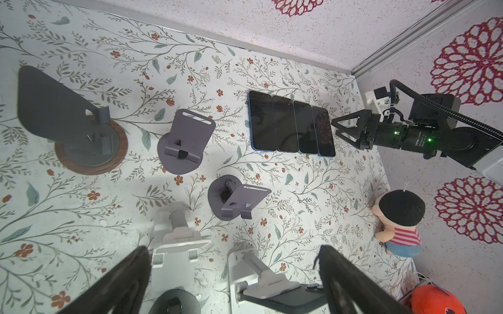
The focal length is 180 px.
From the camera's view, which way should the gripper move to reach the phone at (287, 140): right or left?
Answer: Right
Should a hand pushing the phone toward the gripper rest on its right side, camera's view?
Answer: Yes
